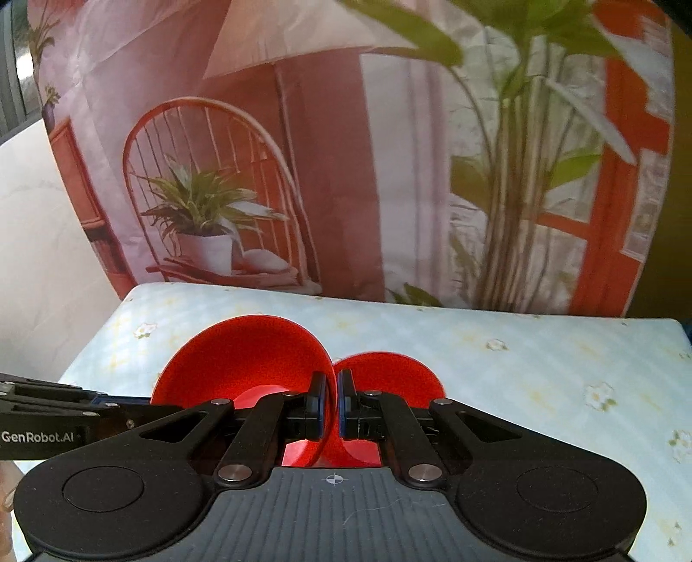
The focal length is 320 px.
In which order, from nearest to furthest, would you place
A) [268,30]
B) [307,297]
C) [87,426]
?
[87,426] < [268,30] < [307,297]

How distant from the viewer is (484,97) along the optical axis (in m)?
0.264

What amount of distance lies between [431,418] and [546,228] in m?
0.354

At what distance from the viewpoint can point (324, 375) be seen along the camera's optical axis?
13.0 centimetres

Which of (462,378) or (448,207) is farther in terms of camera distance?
(448,207)

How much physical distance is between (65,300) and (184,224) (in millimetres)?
678

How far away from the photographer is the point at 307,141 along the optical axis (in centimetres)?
37.3

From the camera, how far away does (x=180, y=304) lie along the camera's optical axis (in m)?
0.488

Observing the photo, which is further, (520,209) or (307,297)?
(307,297)

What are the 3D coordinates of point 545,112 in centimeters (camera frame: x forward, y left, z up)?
(24.2, -22.5, 20.0)

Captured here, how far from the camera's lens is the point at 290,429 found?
91mm

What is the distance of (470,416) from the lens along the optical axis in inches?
3.07

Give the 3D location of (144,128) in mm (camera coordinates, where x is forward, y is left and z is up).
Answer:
(429, 324, 299)

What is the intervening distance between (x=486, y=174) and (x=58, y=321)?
1220 mm

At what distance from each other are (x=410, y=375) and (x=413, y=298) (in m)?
0.226

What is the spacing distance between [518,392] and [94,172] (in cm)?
86.0

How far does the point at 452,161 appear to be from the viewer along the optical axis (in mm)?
328

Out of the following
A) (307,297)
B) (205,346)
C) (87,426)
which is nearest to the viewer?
(87,426)

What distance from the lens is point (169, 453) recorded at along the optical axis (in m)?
0.058

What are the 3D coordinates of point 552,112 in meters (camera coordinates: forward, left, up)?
(0.238, -0.233, 0.200)

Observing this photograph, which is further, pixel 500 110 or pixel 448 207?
pixel 448 207

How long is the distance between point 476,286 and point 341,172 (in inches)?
9.47

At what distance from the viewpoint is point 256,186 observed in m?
0.444
